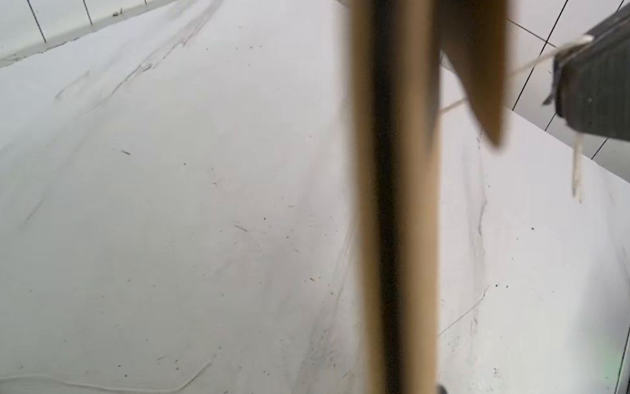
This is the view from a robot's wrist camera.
Please determine how far apart the surface at (495, 290) and the surface at (516, 264) are. Give it in millimeters. A rough figure will do.
Approx. 43 millimetres
The surface at (587, 262) is how far from the camera (millimeters)? A rough figure will do.
Approx. 445 millimetres
What is the depth separation between the surface at (516, 264) and the surface at (292, 15), the farther of the two (millimeters)? A rough figure will do.
Approx. 212 millimetres
Estimate depth: the surface at (495, 290). Give it in millimeters. A rough figure will do.
Approx. 419 millimetres
Which is the closer of the two, the surface at (160, 79) or the surface at (339, 358)?
The surface at (339, 358)
How far is the surface at (339, 358) from the surface at (77, 379) (millimeters)? A rough figure will do.
Approx. 189 millimetres
